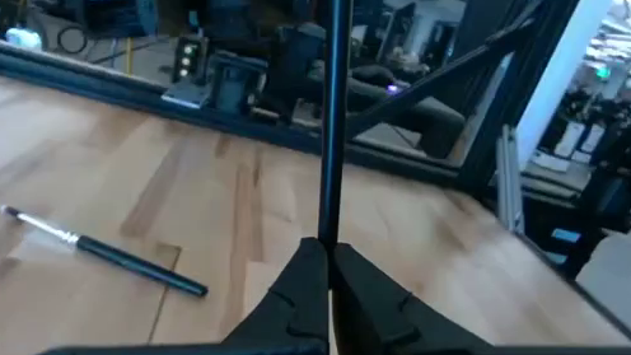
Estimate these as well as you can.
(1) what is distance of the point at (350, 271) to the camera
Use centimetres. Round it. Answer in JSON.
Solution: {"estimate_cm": 9}
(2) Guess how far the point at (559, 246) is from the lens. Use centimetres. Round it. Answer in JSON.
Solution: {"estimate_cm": 63}
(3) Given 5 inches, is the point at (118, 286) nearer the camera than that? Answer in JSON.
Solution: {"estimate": false}
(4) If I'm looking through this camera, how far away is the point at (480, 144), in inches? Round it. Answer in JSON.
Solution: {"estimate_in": 23}
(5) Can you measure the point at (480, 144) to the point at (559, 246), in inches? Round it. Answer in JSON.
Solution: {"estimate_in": 8}
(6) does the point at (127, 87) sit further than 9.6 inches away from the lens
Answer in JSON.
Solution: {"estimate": true}
